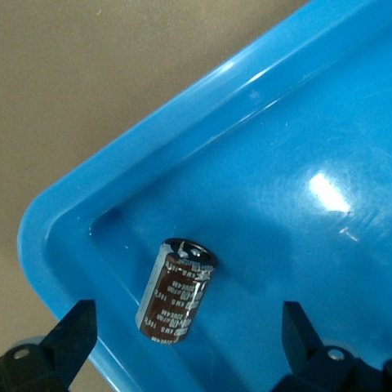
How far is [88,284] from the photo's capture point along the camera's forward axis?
167 millimetres

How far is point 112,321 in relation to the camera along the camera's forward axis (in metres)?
0.168

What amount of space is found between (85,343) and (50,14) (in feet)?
0.520

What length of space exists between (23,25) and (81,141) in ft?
0.207

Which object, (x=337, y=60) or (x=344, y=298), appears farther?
(x=344, y=298)

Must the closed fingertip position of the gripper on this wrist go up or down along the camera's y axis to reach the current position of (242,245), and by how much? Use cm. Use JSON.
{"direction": "up", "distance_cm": 3.7}

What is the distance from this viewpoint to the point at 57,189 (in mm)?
145

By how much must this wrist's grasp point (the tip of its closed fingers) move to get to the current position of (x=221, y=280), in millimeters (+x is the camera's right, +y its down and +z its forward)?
(18, -17, 12)

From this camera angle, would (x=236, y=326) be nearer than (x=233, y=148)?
No

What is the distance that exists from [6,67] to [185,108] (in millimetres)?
106

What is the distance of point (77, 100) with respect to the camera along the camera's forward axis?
16.7 centimetres

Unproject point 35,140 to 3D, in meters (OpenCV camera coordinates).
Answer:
(-0.087, -0.030, 0.174)

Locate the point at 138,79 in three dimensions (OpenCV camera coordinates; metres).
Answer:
(-0.029, -0.059, 0.162)

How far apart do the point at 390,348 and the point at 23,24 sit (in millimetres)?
264

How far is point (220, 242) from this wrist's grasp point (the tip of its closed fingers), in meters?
0.043

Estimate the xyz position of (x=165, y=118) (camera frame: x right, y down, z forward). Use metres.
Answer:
(-0.012, -0.033, 0.133)

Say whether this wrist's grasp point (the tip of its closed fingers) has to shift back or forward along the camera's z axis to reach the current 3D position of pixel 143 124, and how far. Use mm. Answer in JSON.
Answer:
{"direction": "back", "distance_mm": 29}

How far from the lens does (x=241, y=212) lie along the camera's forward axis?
0.548 ft

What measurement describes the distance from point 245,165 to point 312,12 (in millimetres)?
72

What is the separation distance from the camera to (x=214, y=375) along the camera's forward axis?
0.617ft

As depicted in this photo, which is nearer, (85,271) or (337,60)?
(337,60)

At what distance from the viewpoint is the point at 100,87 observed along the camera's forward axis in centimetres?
16.5

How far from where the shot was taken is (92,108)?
0.167 metres

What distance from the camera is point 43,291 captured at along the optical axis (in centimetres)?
15.6

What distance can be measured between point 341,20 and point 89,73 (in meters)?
0.119
